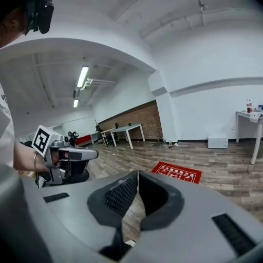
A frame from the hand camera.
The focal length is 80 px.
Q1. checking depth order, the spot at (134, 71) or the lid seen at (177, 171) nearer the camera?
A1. The lid seen at (177, 171)

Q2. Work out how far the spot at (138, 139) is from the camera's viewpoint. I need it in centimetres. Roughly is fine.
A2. 332cm

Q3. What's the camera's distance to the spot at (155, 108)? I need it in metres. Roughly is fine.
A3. 2.39m

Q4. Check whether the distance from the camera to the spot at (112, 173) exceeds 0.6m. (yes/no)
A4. Yes

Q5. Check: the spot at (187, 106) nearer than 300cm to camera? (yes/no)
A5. Yes

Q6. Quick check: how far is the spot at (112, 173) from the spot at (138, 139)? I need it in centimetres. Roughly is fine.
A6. 201cm

